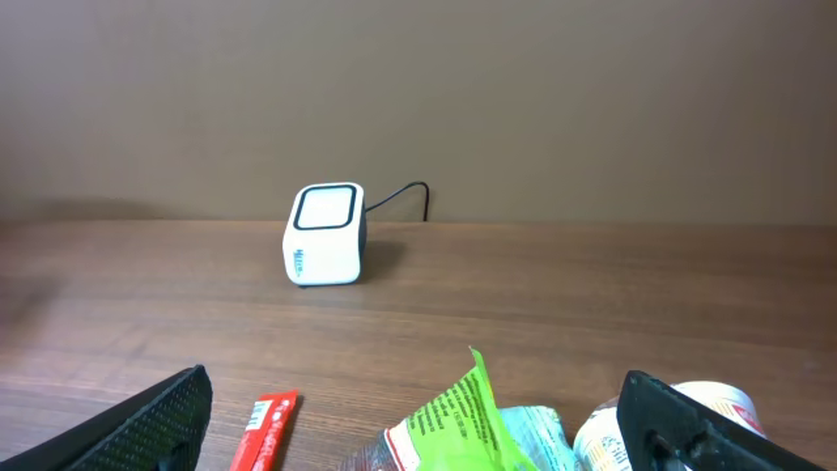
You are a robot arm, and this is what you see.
- How far away is the red-edged packet from the hand's fingertips, in mm?
- ~263mm
